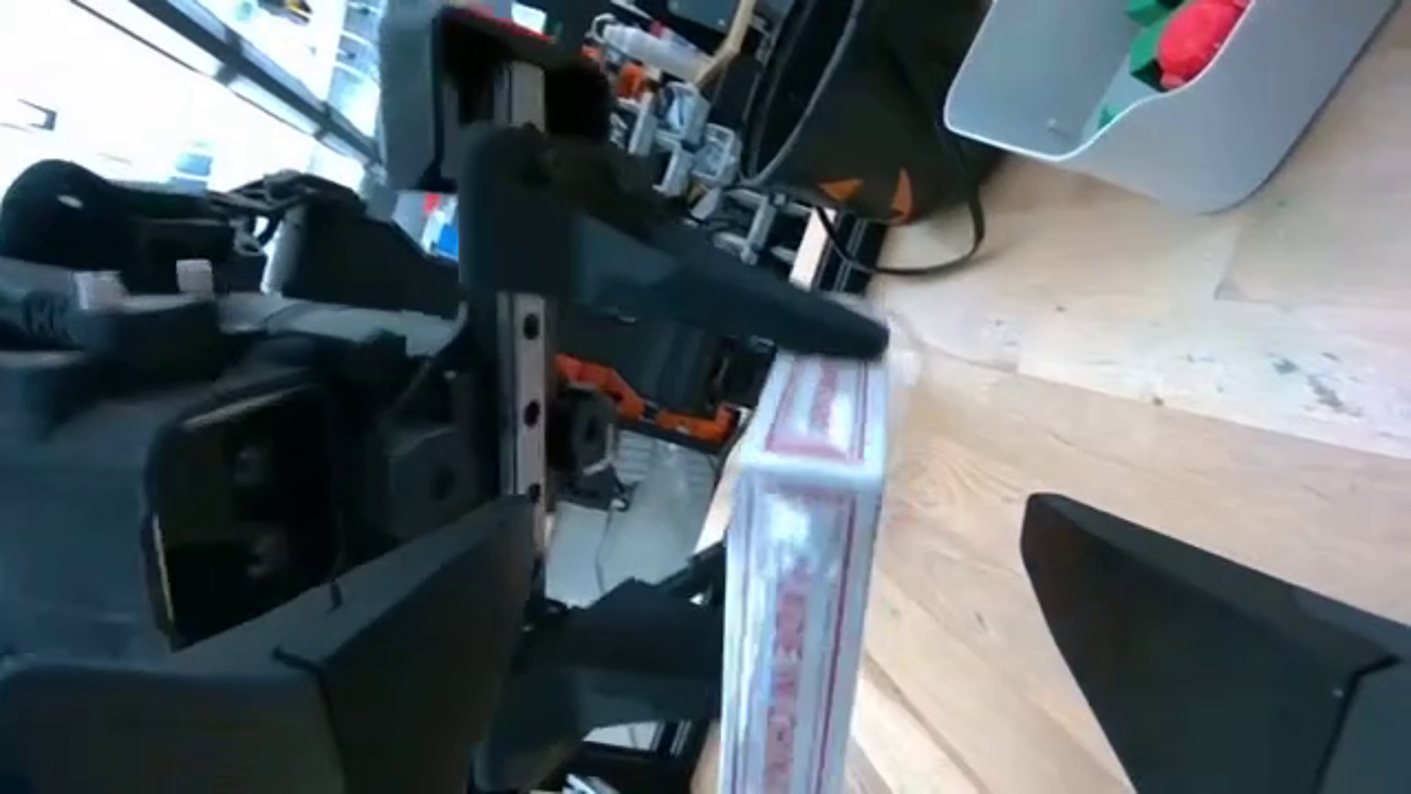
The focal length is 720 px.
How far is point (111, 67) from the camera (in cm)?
284.9
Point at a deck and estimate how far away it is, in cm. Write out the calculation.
Location: (799, 554)
Opposite edges: (725, 569), (867, 588)
Size in pixels = sqrt((867 - 725)**2 + (588 - 569)**2) = 143 px
True size ~ 1.8 cm
Depth = focal length * true size / size in pixels = 720 * 1.8 / 143 = 9.1 cm
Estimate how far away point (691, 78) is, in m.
2.18
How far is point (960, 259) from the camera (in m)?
0.46
